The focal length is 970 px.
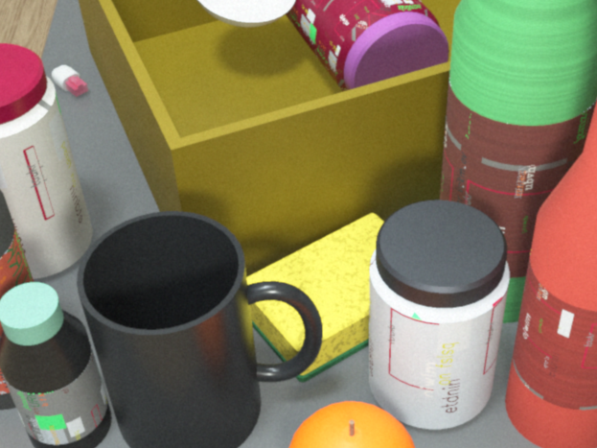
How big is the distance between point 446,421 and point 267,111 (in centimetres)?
30.6

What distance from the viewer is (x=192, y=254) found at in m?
0.521

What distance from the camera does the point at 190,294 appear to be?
545 millimetres

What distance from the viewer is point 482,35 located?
1.526 feet

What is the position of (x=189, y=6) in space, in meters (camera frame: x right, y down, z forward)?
(-0.092, -0.183, 0.815)

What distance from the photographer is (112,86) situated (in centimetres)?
72.4

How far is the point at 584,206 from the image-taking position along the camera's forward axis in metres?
0.419

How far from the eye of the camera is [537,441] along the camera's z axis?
20.61 inches

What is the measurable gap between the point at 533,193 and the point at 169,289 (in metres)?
0.203

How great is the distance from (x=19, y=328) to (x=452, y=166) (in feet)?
0.795

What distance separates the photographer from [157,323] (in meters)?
0.556

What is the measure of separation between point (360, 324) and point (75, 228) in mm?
195

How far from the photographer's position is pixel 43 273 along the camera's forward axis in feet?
2.033

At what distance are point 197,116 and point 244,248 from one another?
17.5cm

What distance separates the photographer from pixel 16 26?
2.093 metres

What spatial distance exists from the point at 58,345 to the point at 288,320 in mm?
135

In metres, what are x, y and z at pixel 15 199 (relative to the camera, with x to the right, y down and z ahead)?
(-0.168, -0.015, 0.574)

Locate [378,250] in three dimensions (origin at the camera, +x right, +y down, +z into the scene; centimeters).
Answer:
(3.9, 1.3, 47.6)
